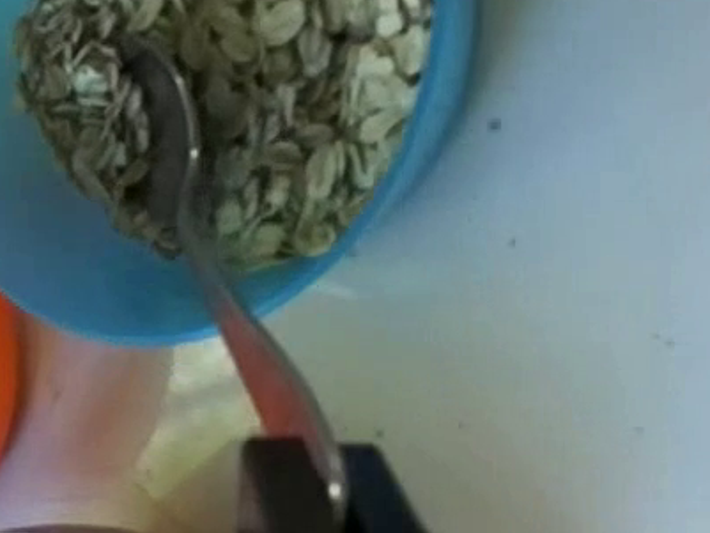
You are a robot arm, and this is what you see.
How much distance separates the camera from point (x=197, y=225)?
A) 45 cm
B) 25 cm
B
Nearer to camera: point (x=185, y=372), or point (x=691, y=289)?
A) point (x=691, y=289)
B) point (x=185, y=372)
A
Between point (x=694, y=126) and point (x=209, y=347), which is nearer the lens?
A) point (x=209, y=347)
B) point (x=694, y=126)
B
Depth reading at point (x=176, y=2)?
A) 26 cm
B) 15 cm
A
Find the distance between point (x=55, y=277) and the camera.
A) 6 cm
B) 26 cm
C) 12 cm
B
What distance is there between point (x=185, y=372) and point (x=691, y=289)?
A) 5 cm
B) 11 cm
B
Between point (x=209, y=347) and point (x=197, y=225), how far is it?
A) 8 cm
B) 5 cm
B
